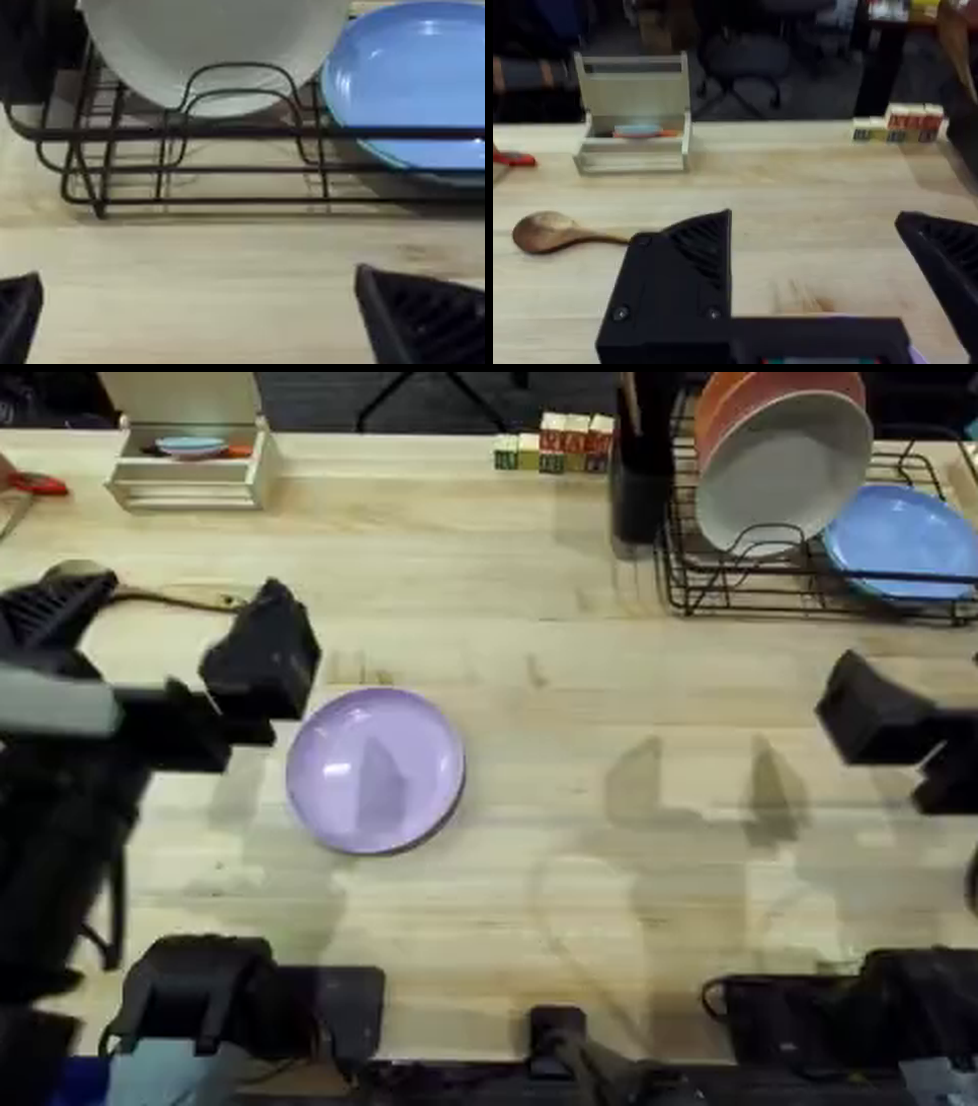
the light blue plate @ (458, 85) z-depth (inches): 20.3
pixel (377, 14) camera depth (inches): 20.8
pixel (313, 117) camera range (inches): 20.7
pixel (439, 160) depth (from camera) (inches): 18.4
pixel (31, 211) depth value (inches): 18.5
